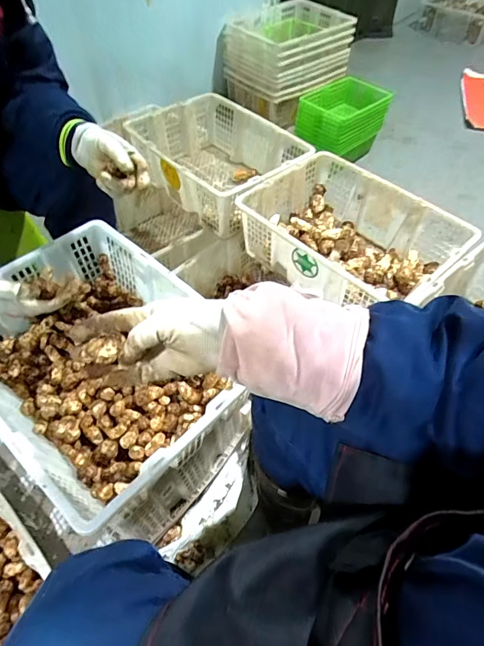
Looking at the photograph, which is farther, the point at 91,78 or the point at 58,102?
the point at 91,78

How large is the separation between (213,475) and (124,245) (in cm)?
50.5

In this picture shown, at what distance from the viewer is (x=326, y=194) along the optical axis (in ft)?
3.750

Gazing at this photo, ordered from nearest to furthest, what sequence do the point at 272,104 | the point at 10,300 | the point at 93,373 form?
the point at 93,373
the point at 10,300
the point at 272,104

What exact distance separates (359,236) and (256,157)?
46.7cm

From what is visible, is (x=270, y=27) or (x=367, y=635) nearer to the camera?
(x=367, y=635)

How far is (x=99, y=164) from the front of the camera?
0.629 meters

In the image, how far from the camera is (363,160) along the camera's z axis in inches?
69.47

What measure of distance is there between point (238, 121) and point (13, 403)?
1.119m

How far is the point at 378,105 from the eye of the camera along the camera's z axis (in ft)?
5.246

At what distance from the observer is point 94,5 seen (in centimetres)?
131.6

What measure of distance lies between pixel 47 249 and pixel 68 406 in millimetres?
298

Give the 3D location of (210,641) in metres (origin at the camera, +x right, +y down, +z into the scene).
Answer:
(-0.026, 0.263, 0.312)

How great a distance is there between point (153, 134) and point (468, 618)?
1379 mm

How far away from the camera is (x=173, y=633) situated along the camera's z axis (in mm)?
305

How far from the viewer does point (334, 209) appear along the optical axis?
1.143 metres

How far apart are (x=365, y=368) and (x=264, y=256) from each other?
2.391 feet

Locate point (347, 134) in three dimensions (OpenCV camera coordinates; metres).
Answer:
(0.435, -0.774, 1.607)

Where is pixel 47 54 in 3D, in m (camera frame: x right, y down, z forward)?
(-0.363, -0.501, 0.735)

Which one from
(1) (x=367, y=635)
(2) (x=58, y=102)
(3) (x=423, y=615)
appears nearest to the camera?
(3) (x=423, y=615)

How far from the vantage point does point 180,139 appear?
52.92 inches

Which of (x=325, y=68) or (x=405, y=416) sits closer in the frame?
(x=405, y=416)

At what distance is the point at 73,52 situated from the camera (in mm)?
1411
